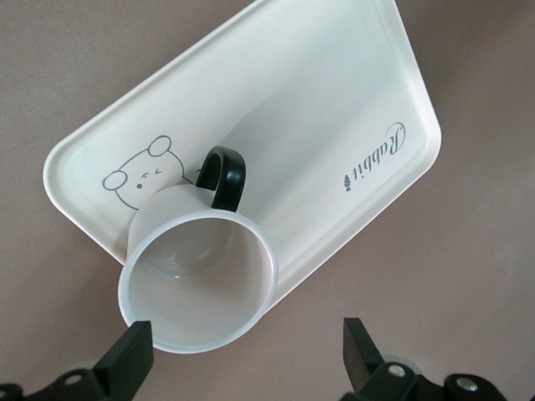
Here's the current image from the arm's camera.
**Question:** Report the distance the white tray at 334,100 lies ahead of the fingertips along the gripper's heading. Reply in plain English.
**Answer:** 136 millimeters along the approach axis.

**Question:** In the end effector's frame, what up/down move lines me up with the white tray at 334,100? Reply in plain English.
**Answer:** Go 143 millimeters up.

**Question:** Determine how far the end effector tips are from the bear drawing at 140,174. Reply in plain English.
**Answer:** Estimated at 146 millimeters.

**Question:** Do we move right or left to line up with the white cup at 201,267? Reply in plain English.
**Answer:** Pretty sure it's left.

